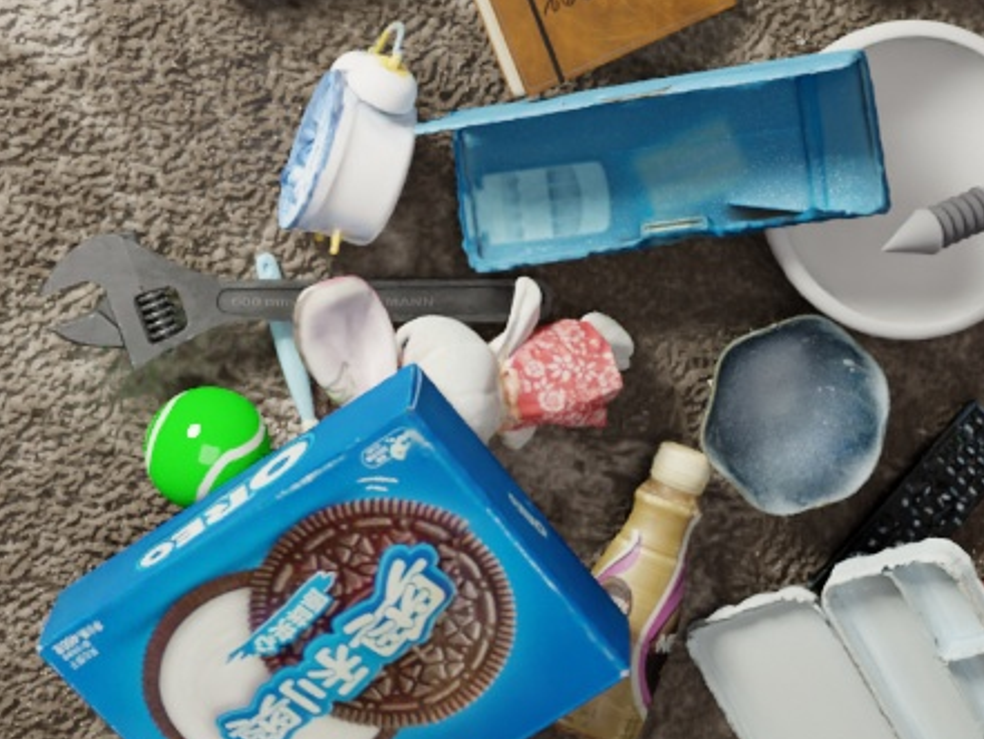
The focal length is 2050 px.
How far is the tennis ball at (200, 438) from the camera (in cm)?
107.7
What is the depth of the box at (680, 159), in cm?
105.8
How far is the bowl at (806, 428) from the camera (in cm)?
115.3
